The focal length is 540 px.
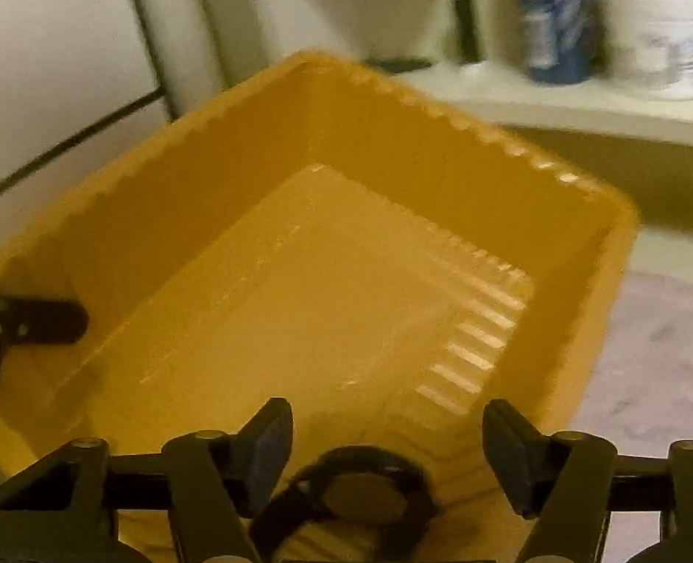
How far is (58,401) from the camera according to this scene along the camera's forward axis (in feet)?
0.697

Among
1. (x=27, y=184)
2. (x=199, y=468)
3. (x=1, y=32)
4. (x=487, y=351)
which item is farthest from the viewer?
(x=27, y=184)

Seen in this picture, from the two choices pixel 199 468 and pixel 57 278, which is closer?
pixel 199 468

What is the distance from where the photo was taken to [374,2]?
375 millimetres

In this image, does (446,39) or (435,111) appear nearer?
(435,111)

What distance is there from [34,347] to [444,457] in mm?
176

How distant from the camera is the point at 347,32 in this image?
0.381 m

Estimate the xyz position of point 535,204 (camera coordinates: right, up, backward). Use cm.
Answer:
(9.7, 4.0, -27.3)

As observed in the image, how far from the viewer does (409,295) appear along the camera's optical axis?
275 millimetres

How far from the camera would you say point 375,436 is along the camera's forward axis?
0.227 meters

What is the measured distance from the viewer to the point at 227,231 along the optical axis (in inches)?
11.14

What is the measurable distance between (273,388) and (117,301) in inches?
3.17

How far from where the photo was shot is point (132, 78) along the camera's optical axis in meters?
0.472

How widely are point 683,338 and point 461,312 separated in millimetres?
114

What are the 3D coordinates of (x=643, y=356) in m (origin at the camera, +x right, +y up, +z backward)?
(0.139, -0.036, -0.232)

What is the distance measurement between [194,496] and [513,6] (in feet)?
1.100

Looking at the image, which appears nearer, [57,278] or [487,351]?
[57,278]

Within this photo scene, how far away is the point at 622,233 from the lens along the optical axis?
24.5 cm

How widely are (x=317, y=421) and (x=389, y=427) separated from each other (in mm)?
31

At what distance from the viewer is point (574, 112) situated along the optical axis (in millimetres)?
253

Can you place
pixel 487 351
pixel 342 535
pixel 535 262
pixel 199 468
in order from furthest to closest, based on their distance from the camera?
pixel 535 262 → pixel 487 351 → pixel 342 535 → pixel 199 468

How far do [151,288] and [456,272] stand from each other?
15.5cm

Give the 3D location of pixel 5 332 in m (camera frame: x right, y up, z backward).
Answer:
(-0.122, -0.018, -0.170)
